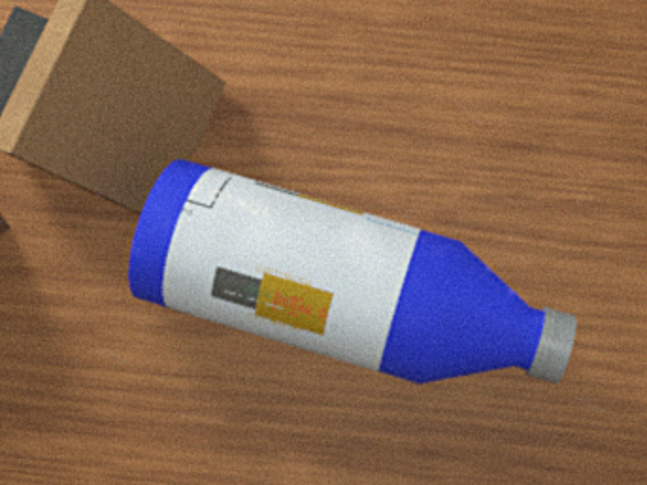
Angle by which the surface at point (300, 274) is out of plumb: 84 deg
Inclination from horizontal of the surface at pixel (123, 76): 59 deg
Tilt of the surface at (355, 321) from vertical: 62 deg
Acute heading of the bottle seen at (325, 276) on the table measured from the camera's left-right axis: 17 deg
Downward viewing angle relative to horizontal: 81 deg
